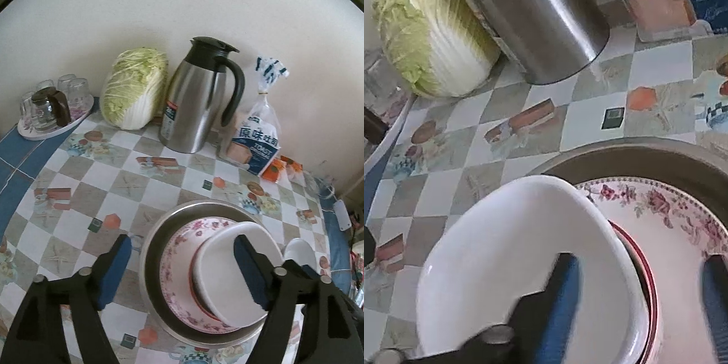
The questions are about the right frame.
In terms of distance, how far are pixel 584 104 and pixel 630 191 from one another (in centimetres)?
16.6

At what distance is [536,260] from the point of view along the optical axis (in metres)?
0.189

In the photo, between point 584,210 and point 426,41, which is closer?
point 584,210

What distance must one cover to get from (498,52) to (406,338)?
382 mm

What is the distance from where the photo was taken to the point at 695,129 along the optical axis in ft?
0.983

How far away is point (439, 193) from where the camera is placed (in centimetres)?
44.5

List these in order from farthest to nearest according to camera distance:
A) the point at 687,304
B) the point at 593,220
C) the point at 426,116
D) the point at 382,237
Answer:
1. the point at 426,116
2. the point at 382,237
3. the point at 687,304
4. the point at 593,220

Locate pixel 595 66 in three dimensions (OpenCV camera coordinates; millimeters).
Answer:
(53, -131, 414)

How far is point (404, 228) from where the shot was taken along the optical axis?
45.0cm

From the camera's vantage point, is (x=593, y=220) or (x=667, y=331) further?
(x=667, y=331)

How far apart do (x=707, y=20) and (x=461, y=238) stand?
0.307 meters

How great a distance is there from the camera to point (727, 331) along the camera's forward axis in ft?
0.251

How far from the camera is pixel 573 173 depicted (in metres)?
0.274

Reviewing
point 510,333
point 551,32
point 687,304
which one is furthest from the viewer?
point 551,32

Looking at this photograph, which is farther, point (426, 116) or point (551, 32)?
point (426, 116)

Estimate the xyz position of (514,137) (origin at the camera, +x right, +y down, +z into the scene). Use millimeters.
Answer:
(-36, -48, 420)

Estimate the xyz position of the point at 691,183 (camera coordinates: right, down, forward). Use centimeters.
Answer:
(8.9, 0.2, 22.1)

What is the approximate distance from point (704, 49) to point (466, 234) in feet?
0.963

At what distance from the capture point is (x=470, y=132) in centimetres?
47.5

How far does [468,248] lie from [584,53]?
29.8 centimetres

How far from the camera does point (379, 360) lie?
75 mm

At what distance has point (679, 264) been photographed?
21.9 cm

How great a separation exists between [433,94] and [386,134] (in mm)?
137
